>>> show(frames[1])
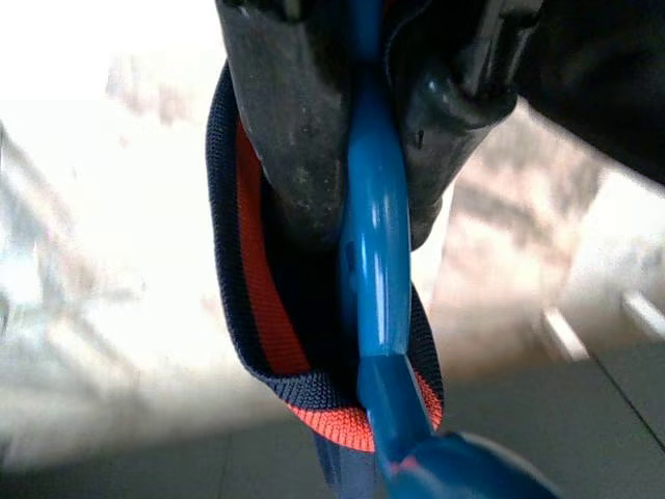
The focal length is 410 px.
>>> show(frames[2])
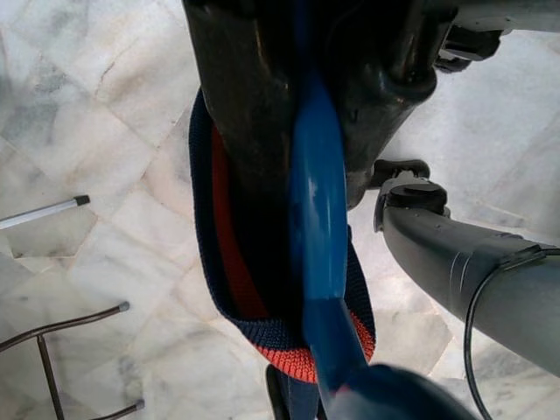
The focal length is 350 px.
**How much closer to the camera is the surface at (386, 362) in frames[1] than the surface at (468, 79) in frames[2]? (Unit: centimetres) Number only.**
66.5

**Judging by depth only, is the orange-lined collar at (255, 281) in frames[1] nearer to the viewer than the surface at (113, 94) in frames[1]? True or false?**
true

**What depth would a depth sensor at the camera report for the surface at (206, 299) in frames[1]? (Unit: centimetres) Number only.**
100.0

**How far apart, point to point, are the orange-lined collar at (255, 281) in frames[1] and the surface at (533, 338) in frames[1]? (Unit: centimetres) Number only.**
117.9

